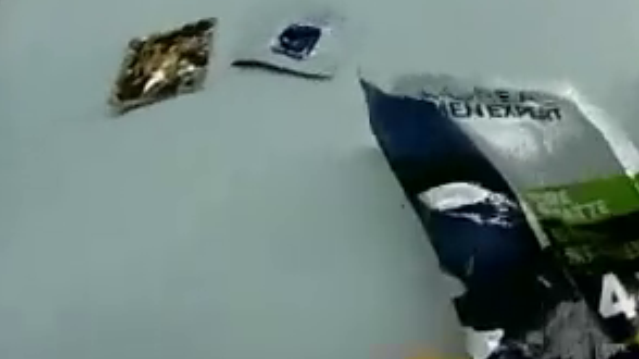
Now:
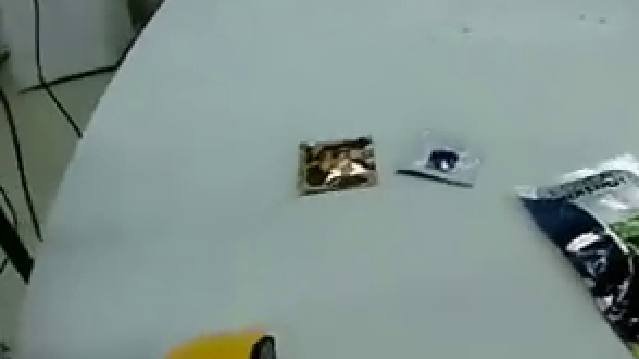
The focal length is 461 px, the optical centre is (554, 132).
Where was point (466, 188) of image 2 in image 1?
[319, 82]
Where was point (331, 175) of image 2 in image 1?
[152, 80]
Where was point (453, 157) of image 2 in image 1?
[313, 36]
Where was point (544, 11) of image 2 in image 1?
out of view
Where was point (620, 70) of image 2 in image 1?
out of view
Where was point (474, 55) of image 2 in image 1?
out of view
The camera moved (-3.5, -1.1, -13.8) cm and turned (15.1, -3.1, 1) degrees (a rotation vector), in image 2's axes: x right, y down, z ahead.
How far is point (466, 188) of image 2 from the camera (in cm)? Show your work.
In image 1: (319, 82)
Lens distortion: too large to triangulate
Estimated depth ≈ 34.5 cm
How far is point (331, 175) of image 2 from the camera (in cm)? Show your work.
In image 1: (152, 80)
Lens distortion: too large to triangulate
Estimated depth ≈ 32.6 cm
